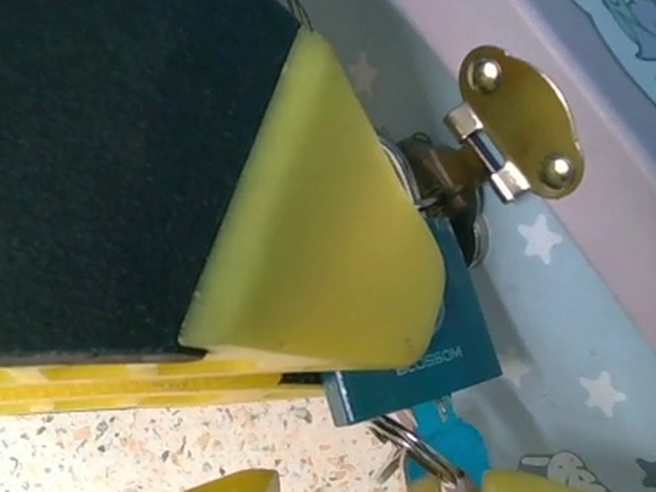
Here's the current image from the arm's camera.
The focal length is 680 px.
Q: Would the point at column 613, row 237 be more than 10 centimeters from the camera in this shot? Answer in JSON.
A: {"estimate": false}
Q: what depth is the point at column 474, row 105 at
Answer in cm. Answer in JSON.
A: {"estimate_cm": 9.0}
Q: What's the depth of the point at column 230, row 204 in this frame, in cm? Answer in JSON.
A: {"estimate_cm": 6.2}
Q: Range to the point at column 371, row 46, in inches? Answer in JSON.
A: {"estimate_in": 4.2}
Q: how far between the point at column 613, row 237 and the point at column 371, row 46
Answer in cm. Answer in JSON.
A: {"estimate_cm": 4.7}
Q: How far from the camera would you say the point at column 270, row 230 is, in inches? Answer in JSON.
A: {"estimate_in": 2.5}
